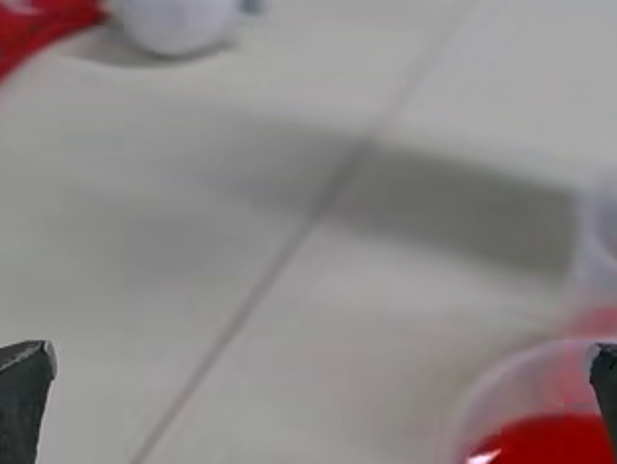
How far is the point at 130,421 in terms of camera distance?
314mm

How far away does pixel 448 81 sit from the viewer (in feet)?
1.620

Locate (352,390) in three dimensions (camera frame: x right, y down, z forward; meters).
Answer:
(0.019, 0.067, 0.324)

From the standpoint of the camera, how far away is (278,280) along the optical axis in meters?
0.374

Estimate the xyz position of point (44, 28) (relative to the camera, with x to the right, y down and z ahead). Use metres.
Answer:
(-0.185, -0.142, 0.543)

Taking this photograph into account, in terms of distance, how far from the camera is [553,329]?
0.340m

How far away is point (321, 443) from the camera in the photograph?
0.305 m

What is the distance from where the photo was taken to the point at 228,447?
30.4cm

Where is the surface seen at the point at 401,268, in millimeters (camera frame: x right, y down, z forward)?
(44, 18, 376)

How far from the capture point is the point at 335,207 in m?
0.411

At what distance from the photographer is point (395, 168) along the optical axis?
43.4 cm

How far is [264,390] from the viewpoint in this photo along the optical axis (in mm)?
326
